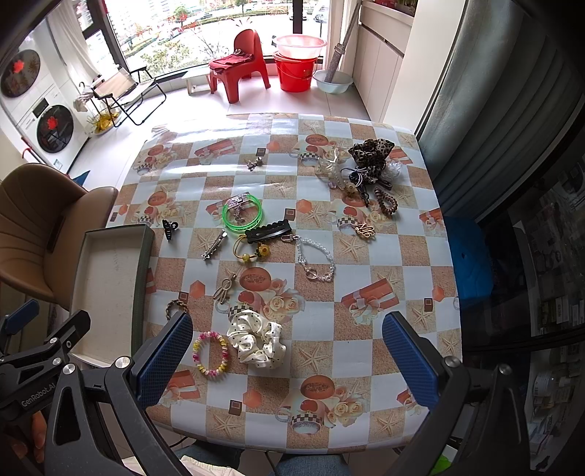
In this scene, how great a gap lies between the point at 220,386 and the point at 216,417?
0.058 m

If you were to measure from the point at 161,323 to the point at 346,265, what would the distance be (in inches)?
13.53

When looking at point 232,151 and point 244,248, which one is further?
point 232,151

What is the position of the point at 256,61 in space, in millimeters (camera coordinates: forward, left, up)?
(1239, 227, 1418)

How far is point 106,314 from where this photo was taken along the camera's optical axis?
33.8cm

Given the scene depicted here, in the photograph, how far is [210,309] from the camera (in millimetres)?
354

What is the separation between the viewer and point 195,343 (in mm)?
325

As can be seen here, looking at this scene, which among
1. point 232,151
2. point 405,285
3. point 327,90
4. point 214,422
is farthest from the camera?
point 327,90

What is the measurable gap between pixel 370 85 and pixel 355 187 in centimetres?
125.0

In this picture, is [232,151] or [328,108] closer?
[232,151]

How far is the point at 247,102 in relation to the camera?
1443mm

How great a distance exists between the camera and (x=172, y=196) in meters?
0.442

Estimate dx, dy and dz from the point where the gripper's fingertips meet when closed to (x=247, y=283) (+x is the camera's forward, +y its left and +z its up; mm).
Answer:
(240, 67, -20)

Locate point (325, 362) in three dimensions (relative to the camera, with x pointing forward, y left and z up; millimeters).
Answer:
(319, -60, -175)

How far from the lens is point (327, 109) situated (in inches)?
54.59

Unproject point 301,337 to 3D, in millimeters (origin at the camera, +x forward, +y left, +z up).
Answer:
(335, -24, -137)

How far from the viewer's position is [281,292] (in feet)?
1.192

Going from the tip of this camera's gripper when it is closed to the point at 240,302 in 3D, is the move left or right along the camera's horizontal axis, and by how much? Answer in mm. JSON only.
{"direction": "left", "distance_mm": 77}

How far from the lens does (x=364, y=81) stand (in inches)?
47.04

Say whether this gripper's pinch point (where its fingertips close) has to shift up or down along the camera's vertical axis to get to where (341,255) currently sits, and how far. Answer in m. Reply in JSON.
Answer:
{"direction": "up", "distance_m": 0.027}

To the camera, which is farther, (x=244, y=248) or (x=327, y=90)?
(x=327, y=90)

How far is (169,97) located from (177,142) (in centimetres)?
182.6

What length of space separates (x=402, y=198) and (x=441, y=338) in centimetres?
29.8

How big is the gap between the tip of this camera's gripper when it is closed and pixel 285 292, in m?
0.236

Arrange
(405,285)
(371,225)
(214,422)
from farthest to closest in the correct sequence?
(371,225) > (405,285) > (214,422)

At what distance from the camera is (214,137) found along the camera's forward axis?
0.498 m

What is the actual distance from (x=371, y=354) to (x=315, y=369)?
3.74 inches
